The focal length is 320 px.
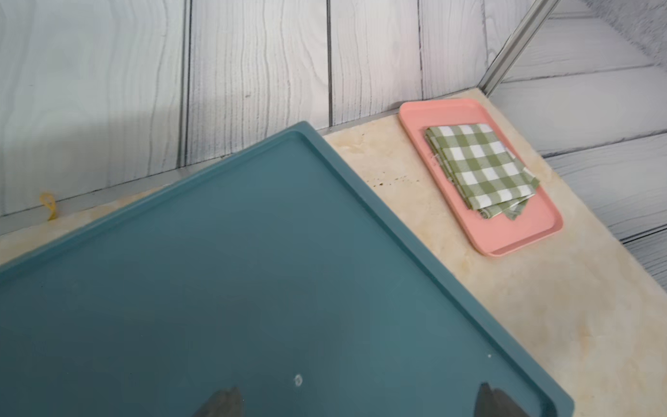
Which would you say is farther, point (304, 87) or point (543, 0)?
point (543, 0)

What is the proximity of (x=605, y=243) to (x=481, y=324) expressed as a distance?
0.599 meters

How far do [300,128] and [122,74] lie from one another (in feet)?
0.720

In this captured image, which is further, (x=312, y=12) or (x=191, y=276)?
(x=312, y=12)

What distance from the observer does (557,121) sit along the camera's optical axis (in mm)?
668

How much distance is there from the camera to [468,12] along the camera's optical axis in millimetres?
532

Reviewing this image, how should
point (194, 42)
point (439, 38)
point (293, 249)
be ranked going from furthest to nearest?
1. point (439, 38)
2. point (194, 42)
3. point (293, 249)

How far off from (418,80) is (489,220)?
270 millimetres

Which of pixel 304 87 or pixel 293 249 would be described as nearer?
pixel 293 249

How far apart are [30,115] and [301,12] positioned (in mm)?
270

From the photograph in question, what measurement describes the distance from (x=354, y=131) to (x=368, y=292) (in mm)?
415

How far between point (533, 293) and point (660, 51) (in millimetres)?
451

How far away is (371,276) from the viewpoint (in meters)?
0.160

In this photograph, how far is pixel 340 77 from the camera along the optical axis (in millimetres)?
477

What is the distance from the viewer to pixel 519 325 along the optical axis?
1.427ft

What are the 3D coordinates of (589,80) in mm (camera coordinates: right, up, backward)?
(497, 231, -605)

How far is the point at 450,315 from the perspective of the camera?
0.158m

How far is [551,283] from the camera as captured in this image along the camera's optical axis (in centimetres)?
49.0

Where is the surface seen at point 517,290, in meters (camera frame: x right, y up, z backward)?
(0.275, -0.114, -0.465)

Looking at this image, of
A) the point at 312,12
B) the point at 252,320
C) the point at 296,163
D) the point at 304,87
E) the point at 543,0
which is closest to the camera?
the point at 252,320

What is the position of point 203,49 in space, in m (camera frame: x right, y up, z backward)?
(-0.130, 0.149, -0.337)

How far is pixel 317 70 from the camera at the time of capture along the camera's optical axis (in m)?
0.443

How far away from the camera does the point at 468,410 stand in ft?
0.450
